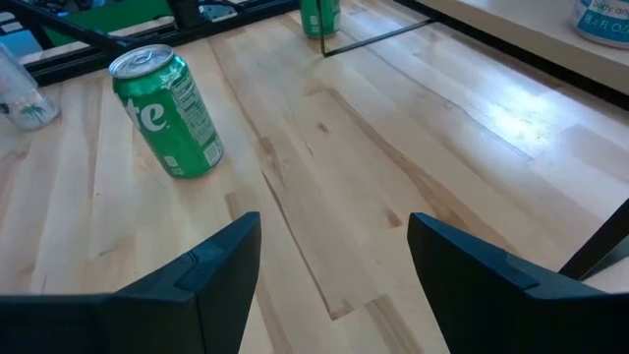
Please compute the straight-line distance between the green cans at pixel (x=168, y=112) and the surface at (x=621, y=246). Roughly is fine. 0.32 metres
Which lies at the greater depth: the green cans at pixel (x=168, y=112) or the surface at (x=484, y=121)? the surface at (x=484, y=121)
Measure the straight-line distance from the surface at (x=90, y=71) to the surface at (x=339, y=321). Roughly is fine. 0.60 metres
Depth estimate for the surface at (x=609, y=265), please. Roughly is fine. 0.22 metres
Need depth of the surface at (x=90, y=71) from the camera. Roughly is fine. 0.56 metres
Are the camera and the surface at (x=318, y=26) separated by more than 1.1 metres? Return a boolean. false
Of the surface at (x=621, y=246) and the surface at (x=139, y=259), which one is farther from the camera? the surface at (x=139, y=259)
